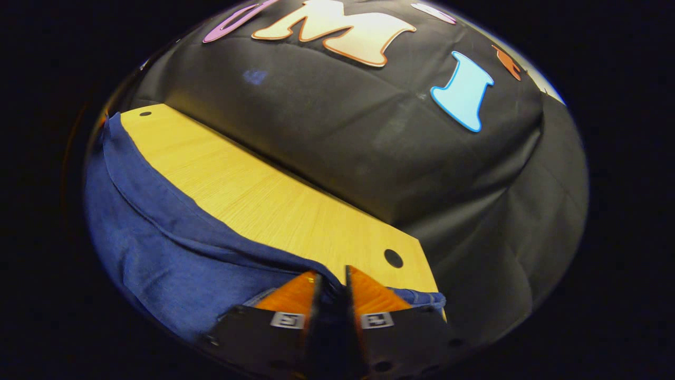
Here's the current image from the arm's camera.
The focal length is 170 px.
closest to cam between point [338, 165] and point [304, 108]?
point [304, 108]

Which one is more distant from the lens: point [240, 136] or point [359, 98]?
point [240, 136]

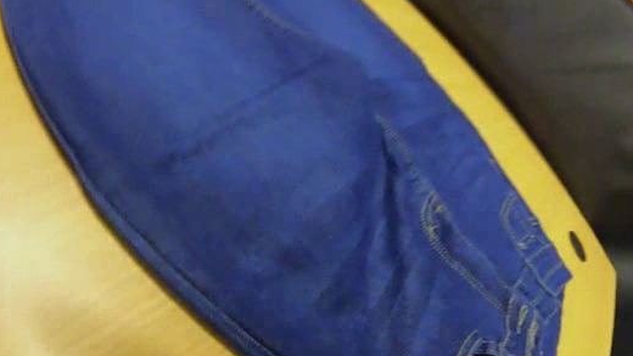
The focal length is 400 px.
closest to cam between point [172, 134] and point [515, 148]?
point [172, 134]

Which one is more distant from the lens: point [239, 229] or point [600, 242]?
point [600, 242]

